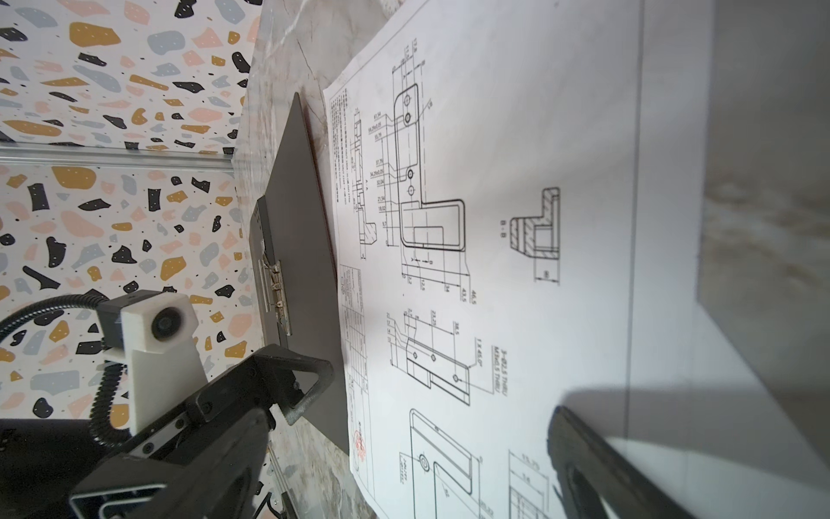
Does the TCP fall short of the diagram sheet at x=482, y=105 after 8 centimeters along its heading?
no

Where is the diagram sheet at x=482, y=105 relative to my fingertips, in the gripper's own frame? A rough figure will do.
right 3 centimeters, up 9 centimeters, forward 6 centimeters

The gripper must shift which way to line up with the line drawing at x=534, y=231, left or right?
right

